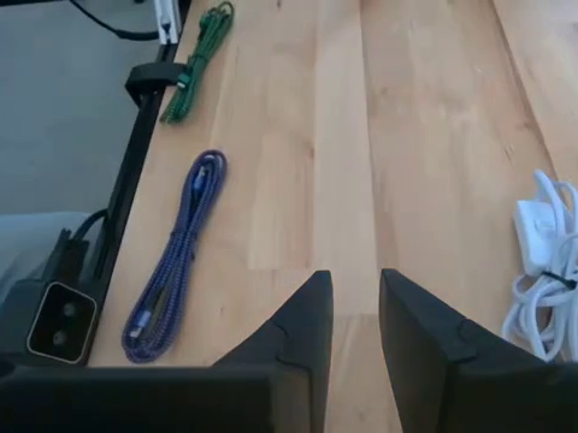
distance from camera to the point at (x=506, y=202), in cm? ~27.3 centimeters.
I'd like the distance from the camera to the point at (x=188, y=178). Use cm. ~31.8 centimeters.
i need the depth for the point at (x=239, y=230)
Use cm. ~30.0 centimeters.
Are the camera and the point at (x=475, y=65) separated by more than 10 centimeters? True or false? True.
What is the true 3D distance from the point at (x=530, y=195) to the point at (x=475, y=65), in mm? ~145 millimeters.
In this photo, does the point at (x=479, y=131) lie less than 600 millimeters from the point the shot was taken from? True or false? True.
